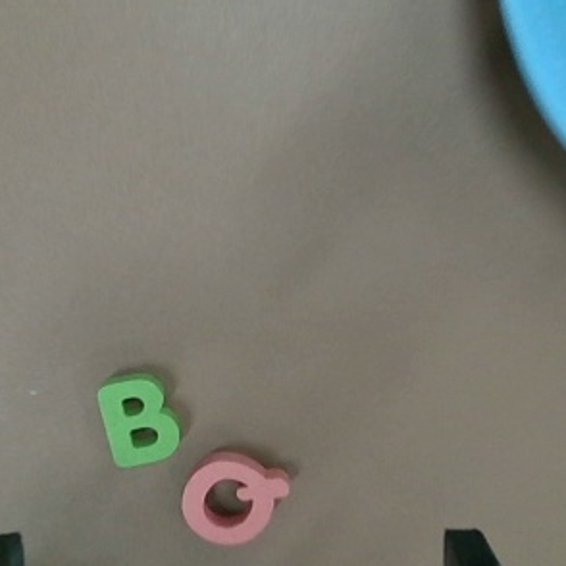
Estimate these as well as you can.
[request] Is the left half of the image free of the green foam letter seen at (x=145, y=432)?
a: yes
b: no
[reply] b
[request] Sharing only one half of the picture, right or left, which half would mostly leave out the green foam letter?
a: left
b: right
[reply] b
